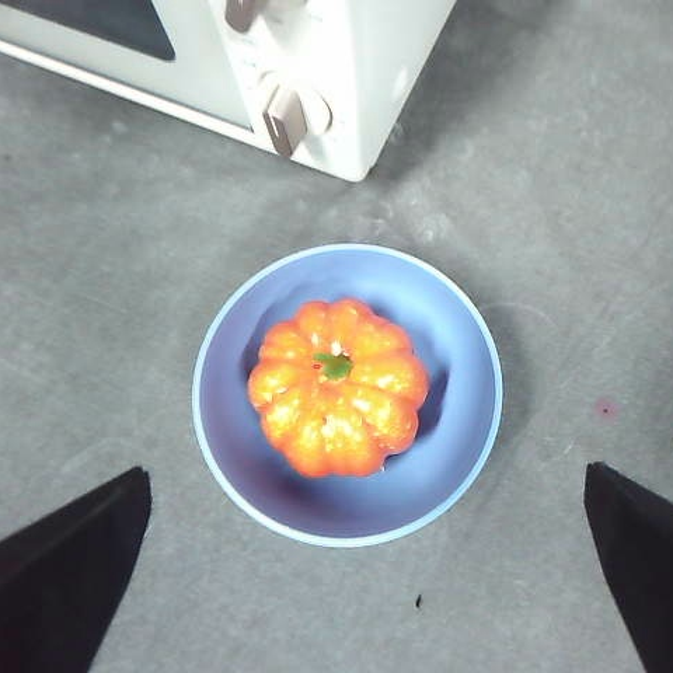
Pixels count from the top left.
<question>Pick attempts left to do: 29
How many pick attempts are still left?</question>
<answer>There are 29 pick attempts left.</answer>
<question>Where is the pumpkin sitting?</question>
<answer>The pumpkin is sitting in the blue bowl.</answer>
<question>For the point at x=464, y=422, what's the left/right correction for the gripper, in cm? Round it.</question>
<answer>5 cm to the right</answer>
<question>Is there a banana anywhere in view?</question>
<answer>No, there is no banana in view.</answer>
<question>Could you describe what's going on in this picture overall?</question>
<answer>A blue bowl holding a small orange pumpkin with a green stem sits on a grey surface. Part of a white appliance with knobs shows at the top, and dark gripper fingers reach in from both lower sides.</answer>
